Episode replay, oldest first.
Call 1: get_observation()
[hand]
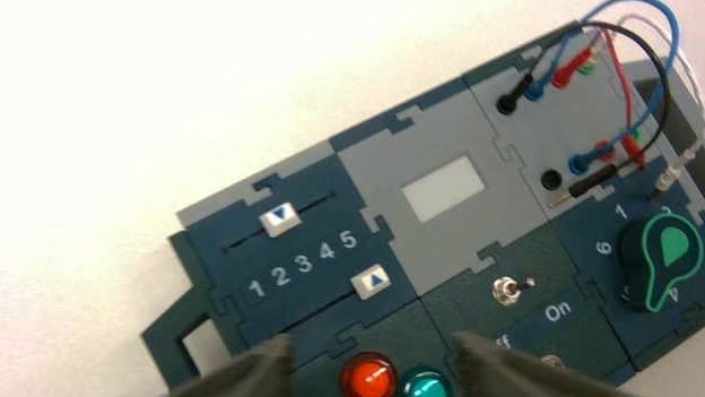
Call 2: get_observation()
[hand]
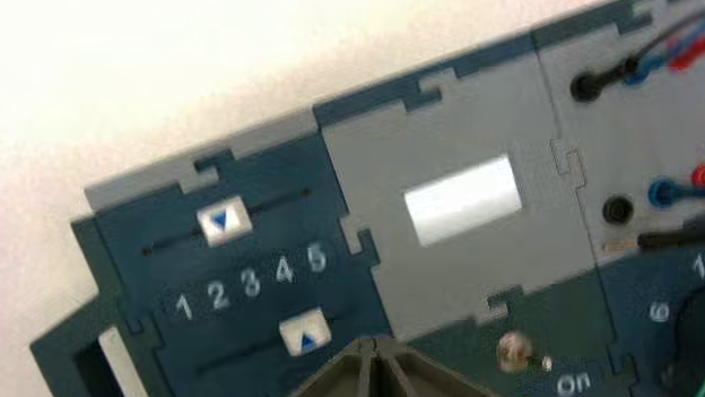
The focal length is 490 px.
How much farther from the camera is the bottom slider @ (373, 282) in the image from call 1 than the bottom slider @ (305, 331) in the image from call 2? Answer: 7.1 cm
